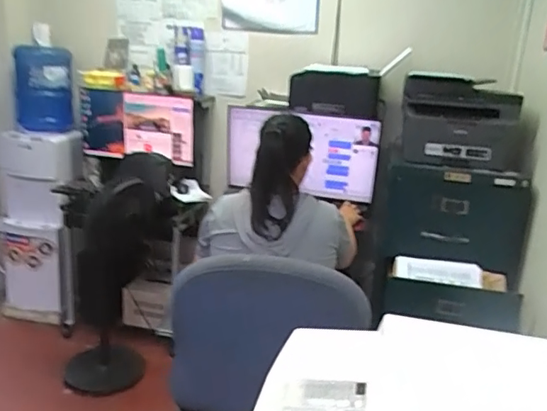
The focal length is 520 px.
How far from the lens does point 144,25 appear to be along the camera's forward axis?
2.41 metres

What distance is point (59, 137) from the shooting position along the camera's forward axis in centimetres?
245.0

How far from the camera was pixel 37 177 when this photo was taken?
235.7 centimetres

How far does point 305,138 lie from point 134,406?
1314 millimetres

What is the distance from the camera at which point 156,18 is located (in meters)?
2.27

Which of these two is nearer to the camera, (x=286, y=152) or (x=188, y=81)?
(x=286, y=152)

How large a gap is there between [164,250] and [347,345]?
5.656 ft

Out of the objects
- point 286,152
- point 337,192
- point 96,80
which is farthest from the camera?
point 96,80

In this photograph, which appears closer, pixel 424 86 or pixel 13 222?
pixel 424 86

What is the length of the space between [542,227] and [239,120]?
1110 mm

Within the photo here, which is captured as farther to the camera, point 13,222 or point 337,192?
point 13,222

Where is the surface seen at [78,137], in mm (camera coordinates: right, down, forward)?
(-913, -317, 2454)

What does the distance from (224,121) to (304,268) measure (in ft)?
3.68

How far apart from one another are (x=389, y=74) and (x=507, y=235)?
712 millimetres

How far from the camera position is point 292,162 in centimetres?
147.5

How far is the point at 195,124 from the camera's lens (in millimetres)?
2224

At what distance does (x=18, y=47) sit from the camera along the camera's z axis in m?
2.25

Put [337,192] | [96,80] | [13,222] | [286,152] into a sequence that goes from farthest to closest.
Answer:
[13,222] > [96,80] > [337,192] > [286,152]

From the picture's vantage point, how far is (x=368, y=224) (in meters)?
2.02

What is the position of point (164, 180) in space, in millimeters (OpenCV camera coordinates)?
(-466, -108, 2249)

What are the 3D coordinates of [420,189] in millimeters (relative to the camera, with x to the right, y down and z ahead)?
(492, -53, 1756)

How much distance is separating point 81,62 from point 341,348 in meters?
2.06

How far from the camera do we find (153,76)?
2396 mm
